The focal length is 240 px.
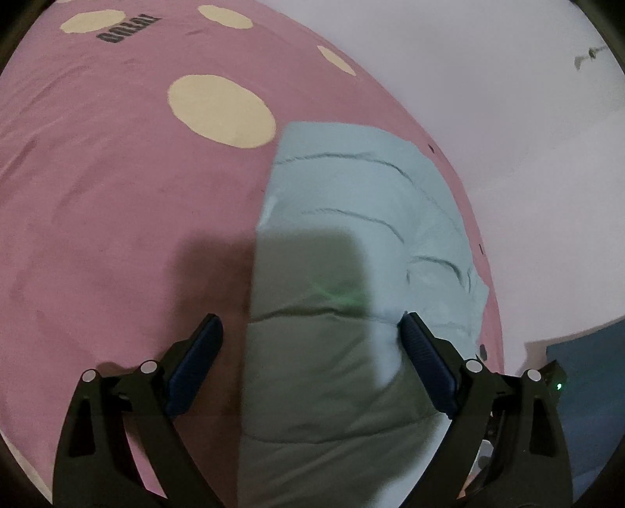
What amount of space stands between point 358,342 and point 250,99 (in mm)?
225

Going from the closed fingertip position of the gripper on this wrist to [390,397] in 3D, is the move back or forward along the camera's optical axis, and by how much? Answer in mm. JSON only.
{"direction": "back", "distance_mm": 43}

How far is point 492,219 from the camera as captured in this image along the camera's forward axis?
80.3 centimetres

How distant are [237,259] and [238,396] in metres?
0.08

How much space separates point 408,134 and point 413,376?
552 mm

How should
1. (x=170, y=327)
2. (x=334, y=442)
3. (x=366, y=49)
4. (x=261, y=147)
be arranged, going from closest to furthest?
(x=334, y=442)
(x=170, y=327)
(x=261, y=147)
(x=366, y=49)

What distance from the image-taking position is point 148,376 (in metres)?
0.06

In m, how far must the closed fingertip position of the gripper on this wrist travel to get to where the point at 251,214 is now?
0.08

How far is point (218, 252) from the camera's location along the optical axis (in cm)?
13.0

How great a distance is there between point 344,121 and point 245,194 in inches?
8.60

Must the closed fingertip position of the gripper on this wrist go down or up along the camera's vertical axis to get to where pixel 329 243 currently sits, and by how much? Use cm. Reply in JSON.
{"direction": "up", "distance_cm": 4.1}

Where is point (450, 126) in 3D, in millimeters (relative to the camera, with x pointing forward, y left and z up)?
(627, -454, 426)

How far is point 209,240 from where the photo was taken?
0.13m

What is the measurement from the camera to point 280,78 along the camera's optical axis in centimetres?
23.8

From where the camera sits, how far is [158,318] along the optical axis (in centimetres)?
9.6

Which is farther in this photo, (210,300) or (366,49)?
(366,49)

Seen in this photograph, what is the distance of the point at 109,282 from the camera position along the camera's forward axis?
0.08m

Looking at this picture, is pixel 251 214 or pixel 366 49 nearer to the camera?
pixel 251 214

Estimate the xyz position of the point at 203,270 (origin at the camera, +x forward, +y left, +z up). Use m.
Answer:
(0.120, 0.059, -0.008)

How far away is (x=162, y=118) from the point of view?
5.06 inches

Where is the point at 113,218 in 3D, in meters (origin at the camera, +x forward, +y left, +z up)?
(0.094, 0.105, 0.019)

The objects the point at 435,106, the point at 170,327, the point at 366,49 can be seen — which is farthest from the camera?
the point at 435,106

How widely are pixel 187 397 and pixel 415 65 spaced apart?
0.78m

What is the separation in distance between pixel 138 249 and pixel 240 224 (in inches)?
2.57

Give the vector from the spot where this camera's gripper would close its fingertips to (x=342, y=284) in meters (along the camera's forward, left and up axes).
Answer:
(-0.023, -0.013, 0.022)

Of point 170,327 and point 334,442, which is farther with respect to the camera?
point 170,327

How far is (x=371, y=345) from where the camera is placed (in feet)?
0.32
